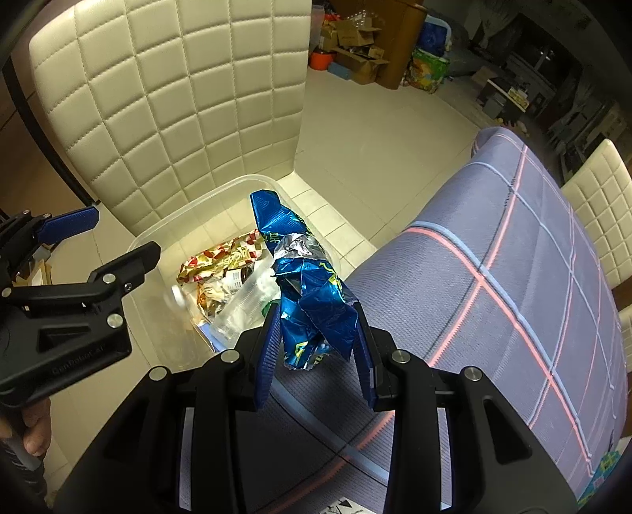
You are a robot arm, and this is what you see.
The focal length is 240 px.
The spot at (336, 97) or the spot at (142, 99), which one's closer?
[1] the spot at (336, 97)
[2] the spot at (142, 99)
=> [2]
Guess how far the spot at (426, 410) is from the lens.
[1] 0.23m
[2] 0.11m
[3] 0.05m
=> [3]
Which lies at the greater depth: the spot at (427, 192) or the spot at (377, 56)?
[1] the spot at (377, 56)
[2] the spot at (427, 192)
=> [1]
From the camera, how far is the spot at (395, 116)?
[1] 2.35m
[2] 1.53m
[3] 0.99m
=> [2]
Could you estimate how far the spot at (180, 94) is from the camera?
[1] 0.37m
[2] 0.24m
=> [2]
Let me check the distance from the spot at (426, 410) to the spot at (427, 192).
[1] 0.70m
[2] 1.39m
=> [2]
